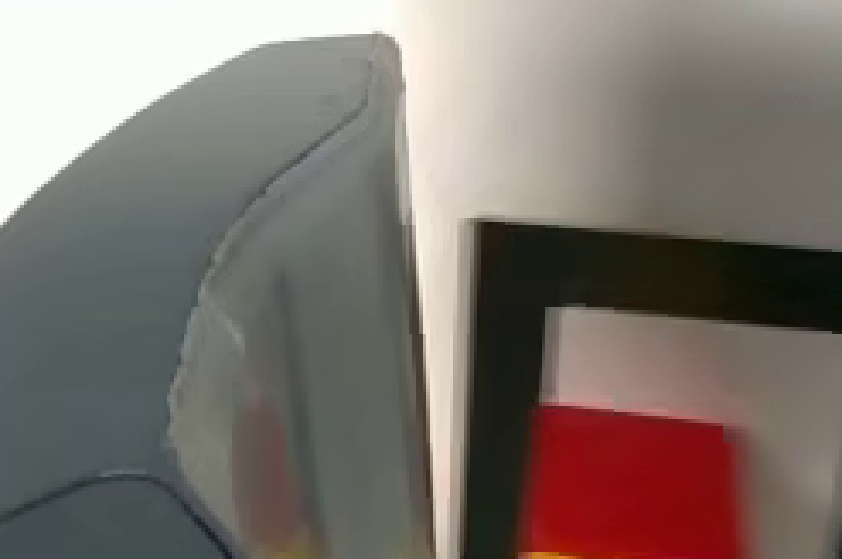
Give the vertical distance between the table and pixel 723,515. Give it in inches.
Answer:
It's 0.9 in up.
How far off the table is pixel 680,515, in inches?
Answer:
Its height is 0.9 in.
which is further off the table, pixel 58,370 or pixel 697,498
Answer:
It's pixel 58,370.
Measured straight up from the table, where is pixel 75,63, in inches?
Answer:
Its height is 0.0 in.
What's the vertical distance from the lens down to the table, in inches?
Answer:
The camera is at 8.8 in.
